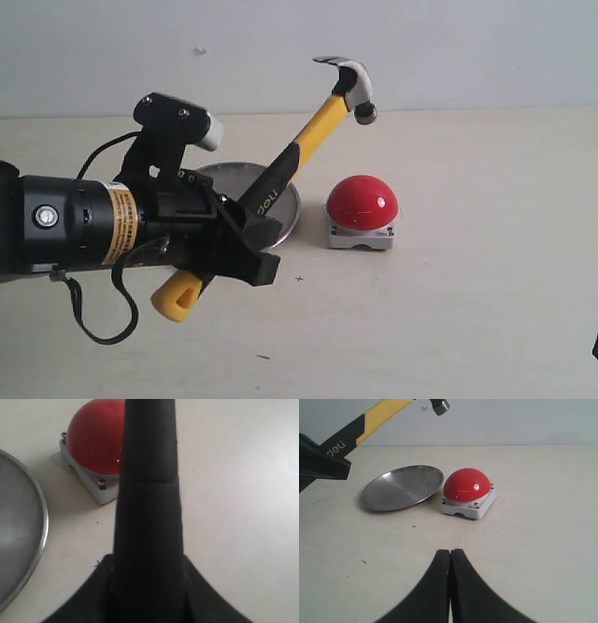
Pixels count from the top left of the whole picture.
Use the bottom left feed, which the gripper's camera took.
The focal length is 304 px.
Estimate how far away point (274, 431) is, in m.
0.413
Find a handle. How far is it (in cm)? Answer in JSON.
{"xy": [149, 482], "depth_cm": 8.6}
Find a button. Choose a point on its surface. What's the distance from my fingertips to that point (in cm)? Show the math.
Where the fingertips would meet: pixel (148, 575), depth ≈ 12.0 cm
Button: pixel (96, 435), depth ≈ 27.9 cm
Ahead = object depth − fingertip depth = 27.9 − 12.0 = 15.9 cm
Right of the fingertips ≈ -4.6 cm
Down from the fingertips ≈ -8.5 cm
Total distance = √(ahead² + right² + down²) = √(15.9² + (-4.6)² + (-8.5)²) = 18.6 cm
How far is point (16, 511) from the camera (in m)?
0.286
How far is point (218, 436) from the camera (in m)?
0.392
